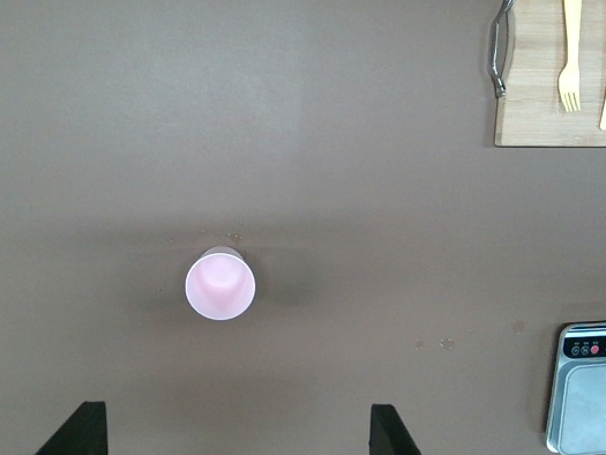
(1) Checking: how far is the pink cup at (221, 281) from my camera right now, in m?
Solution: About 0.532 m.
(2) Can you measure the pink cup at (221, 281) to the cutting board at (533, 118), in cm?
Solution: My estimate is 43.9 cm.
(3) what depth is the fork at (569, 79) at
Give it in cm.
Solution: That's 54.3 cm.
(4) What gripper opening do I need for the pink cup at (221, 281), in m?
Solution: Maybe 0.078 m.
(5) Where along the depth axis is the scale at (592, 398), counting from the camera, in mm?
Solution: It's roughly 637 mm from the lens.
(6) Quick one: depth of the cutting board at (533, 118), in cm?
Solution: Maybe 55.6 cm.
